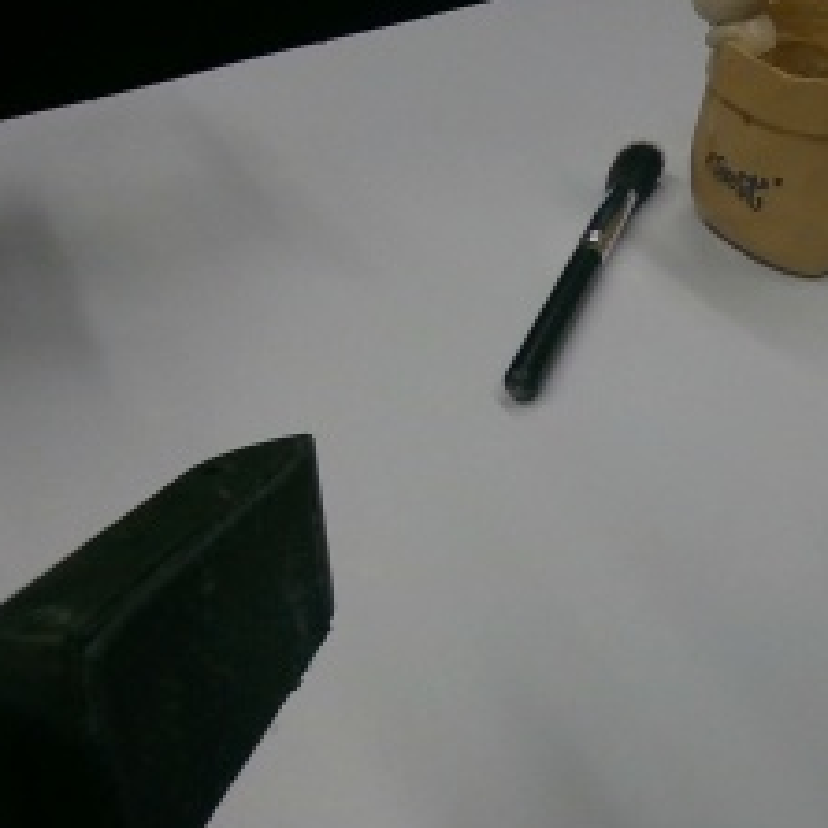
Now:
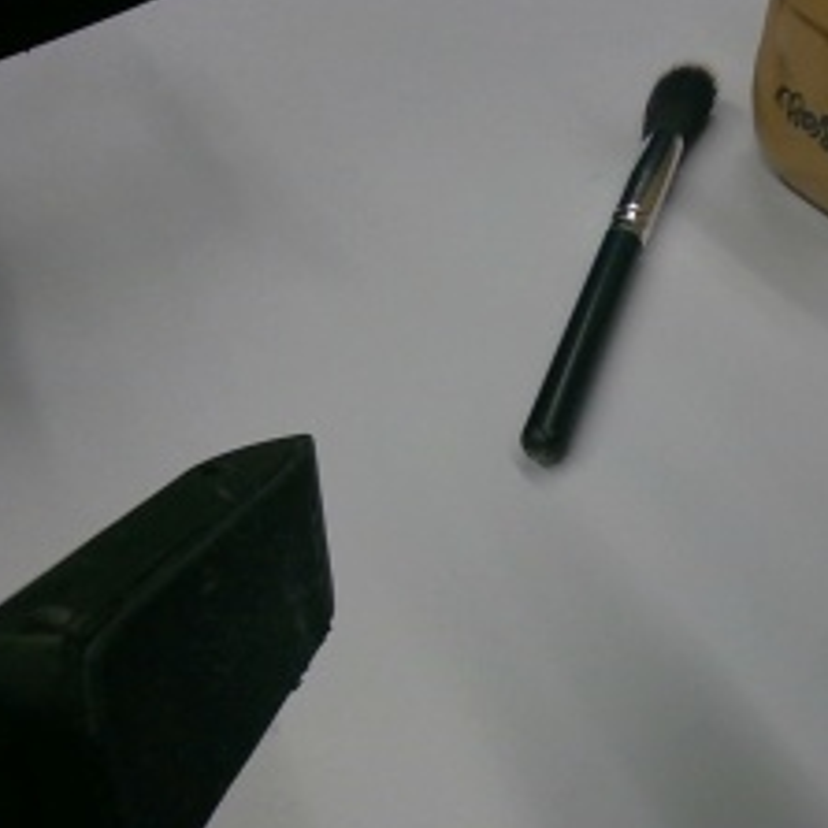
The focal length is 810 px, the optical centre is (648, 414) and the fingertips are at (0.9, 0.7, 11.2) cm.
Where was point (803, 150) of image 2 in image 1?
[725, 200]
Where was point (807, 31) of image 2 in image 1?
[729, 112]
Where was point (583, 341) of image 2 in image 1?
[554, 317]
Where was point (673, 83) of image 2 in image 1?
[631, 152]
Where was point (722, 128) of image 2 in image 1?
[666, 191]
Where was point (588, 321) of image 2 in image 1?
[559, 305]
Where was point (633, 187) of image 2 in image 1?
[596, 220]
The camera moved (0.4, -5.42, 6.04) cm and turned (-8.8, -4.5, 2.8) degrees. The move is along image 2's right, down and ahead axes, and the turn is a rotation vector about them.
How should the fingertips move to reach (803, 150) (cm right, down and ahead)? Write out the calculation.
Match in image 1: (725, 200)
Lens distortion: small
Without the rotation = (725, 200) rotated by (8.8, 4.5, -2.8) degrees = (782, 52)
Shift in y = 52 − 150 = -98 px
Pixels from centre = 52 − 414 = -362 px
Depth = (focal length × move down − pixels from centre × move ahead) / shift = (810 × (-5.42) − (-362) × 6.04) / (-98) = (-4390.2 − (-2186.48)) / (-98) = -2203.72 / (-98) = 22.5 cm
Right of the camera = (x − centre x) × depth / focal length = (803 − 648) × 22.5 / 810 = 4.3 cm
Down from the camera = (y − centre y) × depth / focal length = (150 − 414) × 22.5 / 810 = -7.3 cm
Offset = (right, down, depth) − fingertips = (4.3, -7.3, 22.5) − (0.9, 0.7, 11.2) = (3.4, -8.0, 11.3) cm
If I closed now, would that point be between the fingertips? no
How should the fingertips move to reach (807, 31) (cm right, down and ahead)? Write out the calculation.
Match in image 1: (729, 112)
Lens distortion: small
Without the rotation = (729, 112) rotated by (8.8, 4.5, -2.8) degrees = (783, -50)
Shift in y = -50 − 31 = -81 px
Pixels from centre = -50 − 414 = -464 px
Depth = (focal length × move down − pixels from centre × move ahead) / shift = (810 × (-5.42) − (-464) × 6.04) / (-81) = (-4390.2 − (-2802.56)) / (-81) = -1587.64 / (-81) = 19.6 cm
Right of the camera = (x − centre x) × depth / focal length = (807 − 648) × 19.6 / 810 = 3.8 cm
Down from the camera = (y − centre y) × depth / focal length = (31 − 414) × 19.6 / 810 = -9.3 cm
Offset = (right, down, depth) − fingertips = (3.8, -9.3, 19.6) − (0.9, 0.7, 11.2) = (2.9, -10.0, 8.4) cm
If I closed now, would that point be between the fingertips? no
